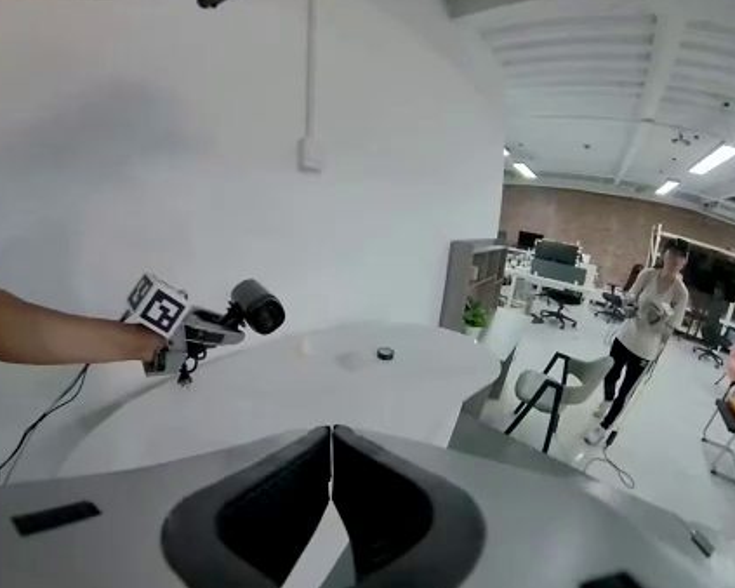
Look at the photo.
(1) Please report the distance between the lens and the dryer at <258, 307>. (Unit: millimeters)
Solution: ~417 mm
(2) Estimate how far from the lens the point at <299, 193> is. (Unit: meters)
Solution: ~0.763 m
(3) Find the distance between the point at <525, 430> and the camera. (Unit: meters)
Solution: ~1.843 m
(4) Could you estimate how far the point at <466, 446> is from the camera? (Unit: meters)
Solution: ~1.331 m
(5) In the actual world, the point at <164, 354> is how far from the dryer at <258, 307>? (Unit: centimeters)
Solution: ~17.8 cm
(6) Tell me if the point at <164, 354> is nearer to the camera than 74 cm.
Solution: yes
